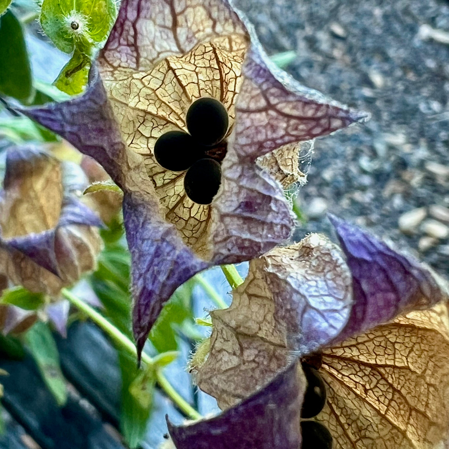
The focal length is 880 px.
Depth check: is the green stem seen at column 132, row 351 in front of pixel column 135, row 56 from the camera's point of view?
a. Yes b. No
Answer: b. No
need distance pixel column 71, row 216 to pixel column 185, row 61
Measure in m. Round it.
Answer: 0.02 m.
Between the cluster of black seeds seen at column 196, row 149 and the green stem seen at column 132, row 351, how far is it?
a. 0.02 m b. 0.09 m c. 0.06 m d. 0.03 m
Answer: d. 0.03 m
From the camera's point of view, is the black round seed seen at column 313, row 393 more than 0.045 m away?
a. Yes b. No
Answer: a. Yes
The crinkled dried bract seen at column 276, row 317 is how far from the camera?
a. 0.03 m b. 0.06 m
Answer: b. 0.06 m
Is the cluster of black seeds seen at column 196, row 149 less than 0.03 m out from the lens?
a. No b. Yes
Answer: a. No
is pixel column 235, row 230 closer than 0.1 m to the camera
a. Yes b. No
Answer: a. Yes
